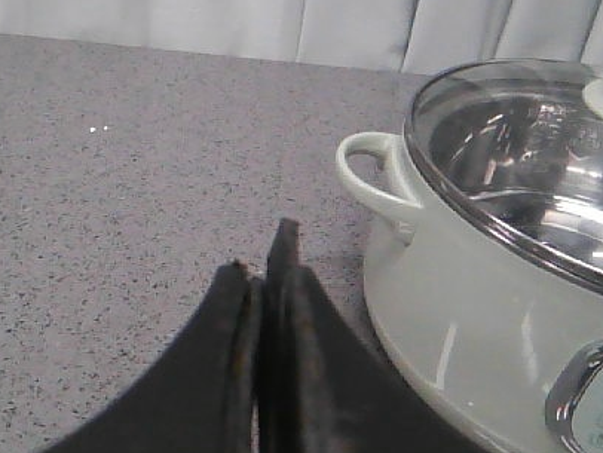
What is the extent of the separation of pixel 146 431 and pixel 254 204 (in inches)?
18.96

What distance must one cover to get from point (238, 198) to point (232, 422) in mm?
478

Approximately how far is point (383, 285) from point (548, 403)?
104 millimetres

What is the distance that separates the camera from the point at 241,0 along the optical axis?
2.402 ft

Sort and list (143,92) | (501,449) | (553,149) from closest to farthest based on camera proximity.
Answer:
(501,449), (553,149), (143,92)

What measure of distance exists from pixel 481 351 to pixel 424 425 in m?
0.28

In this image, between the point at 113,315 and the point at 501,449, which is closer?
the point at 501,449

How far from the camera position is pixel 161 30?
2.457ft

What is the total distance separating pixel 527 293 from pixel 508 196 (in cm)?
17.8

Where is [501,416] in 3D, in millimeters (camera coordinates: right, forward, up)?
(93, 356, -87)

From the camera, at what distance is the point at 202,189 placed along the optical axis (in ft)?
1.83

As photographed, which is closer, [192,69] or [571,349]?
[571,349]

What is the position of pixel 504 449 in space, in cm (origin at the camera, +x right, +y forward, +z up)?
(9.6, 36.5, -10.5)

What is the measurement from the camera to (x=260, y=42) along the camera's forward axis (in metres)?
0.76

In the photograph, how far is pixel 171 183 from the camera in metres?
0.56

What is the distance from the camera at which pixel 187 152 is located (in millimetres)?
599

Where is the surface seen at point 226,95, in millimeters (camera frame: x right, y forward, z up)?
(-72, 689, 125)

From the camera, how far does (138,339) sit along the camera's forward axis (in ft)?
1.41

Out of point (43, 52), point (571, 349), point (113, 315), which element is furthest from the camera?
point (43, 52)

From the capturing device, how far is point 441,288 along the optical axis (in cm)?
35.6

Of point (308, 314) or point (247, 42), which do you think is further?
point (247, 42)

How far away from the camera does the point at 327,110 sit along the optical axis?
68.9cm

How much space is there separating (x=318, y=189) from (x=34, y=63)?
323 mm
